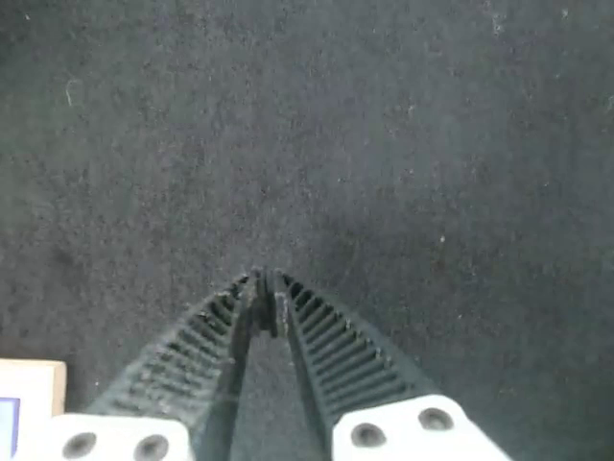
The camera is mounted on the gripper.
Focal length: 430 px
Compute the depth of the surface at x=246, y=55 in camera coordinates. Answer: Roughly 6.5 in
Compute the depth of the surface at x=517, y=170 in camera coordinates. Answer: Roughly 6.4 in
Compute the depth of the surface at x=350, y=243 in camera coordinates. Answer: Roughly 6.2 in
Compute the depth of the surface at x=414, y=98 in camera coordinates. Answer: Roughly 6.5 in
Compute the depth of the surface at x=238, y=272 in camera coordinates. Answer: Roughly 6.1 in
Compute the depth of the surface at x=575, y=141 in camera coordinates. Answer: Roughly 6.4 in
